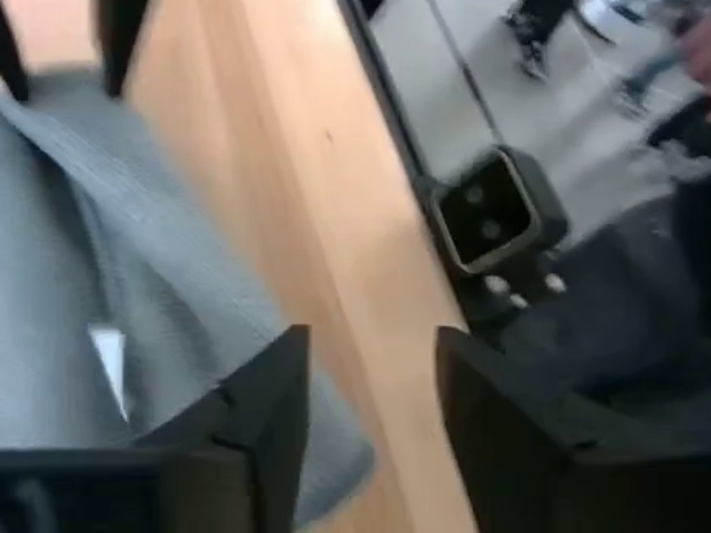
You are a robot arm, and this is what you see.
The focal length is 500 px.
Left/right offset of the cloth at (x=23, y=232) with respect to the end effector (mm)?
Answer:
Roughly 94 mm left.
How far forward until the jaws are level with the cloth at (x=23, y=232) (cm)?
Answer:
That'd be 3.3 cm.
